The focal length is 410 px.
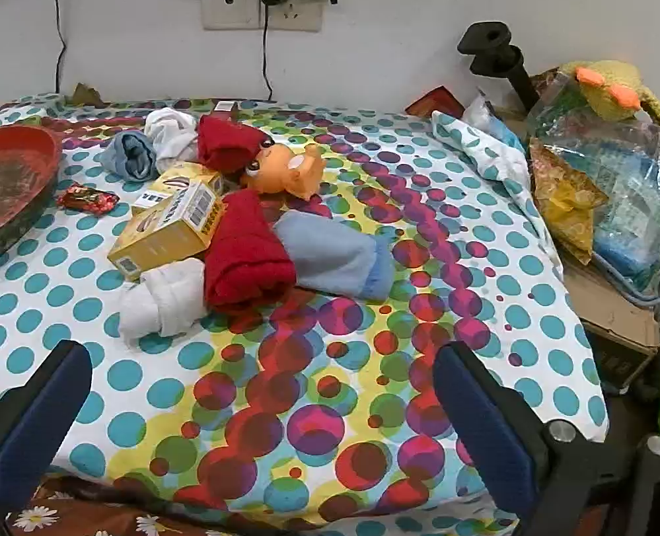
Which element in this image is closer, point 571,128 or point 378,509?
point 378,509

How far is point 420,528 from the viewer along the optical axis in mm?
283

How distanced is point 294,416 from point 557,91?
1.625 ft

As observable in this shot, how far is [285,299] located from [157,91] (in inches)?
18.27

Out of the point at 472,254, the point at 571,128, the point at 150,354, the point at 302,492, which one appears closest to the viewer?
the point at 302,492

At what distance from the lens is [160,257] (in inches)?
10.90

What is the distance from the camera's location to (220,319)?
284 mm

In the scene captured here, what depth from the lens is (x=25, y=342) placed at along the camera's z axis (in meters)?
0.240

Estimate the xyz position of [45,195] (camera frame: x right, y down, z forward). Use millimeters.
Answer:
(-295, -71, 344)

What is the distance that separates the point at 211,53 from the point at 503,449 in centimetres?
60.2

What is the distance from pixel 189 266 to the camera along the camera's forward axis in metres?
0.266

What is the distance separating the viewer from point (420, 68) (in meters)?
0.525

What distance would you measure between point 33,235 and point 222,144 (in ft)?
0.703

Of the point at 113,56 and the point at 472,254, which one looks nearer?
the point at 472,254

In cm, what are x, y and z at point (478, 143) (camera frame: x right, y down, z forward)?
(18.5, -14.5, 45.5)

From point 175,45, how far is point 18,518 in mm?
615

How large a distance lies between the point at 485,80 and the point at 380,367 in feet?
1.547

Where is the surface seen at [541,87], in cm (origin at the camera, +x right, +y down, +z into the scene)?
(31.7, -24.4, 48.9)

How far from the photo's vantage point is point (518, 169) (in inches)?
17.50

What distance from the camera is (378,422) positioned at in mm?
236

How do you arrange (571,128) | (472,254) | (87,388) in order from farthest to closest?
(571,128), (472,254), (87,388)

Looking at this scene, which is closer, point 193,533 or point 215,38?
point 193,533

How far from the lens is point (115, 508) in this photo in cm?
21.5
